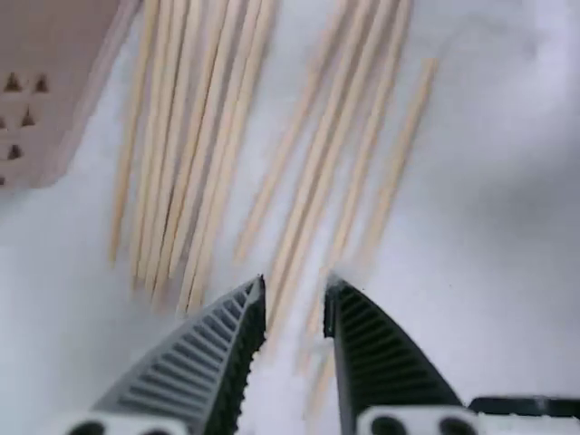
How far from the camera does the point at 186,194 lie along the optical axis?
8.00 inches

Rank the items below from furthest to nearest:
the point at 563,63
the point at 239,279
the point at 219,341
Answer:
the point at 239,279, the point at 563,63, the point at 219,341

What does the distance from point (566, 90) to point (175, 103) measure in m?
0.17

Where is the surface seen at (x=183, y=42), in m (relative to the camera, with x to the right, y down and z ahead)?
(-0.047, -0.079, 0.185)

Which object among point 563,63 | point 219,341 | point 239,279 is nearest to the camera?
point 219,341

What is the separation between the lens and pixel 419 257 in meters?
0.20

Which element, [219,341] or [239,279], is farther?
[239,279]

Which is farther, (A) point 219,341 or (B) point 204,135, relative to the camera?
(B) point 204,135

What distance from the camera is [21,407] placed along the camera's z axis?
253mm

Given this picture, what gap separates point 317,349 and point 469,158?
12.2cm

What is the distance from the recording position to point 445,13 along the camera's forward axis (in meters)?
0.17

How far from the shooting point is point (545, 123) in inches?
6.96

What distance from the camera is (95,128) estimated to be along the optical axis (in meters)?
0.20

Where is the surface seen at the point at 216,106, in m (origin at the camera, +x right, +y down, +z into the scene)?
(-0.034, -0.052, 0.189)

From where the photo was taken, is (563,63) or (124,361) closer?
(563,63)

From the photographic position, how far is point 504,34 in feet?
0.55

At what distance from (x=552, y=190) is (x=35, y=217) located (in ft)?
0.83

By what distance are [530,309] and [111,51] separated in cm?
22.9

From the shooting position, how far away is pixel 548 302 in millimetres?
196

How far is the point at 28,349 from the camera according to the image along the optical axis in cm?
24.0

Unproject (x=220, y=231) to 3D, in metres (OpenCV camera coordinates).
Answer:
(-0.034, 0.006, 0.206)

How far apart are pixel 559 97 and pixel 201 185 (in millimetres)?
163

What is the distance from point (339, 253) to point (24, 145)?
0.487ft
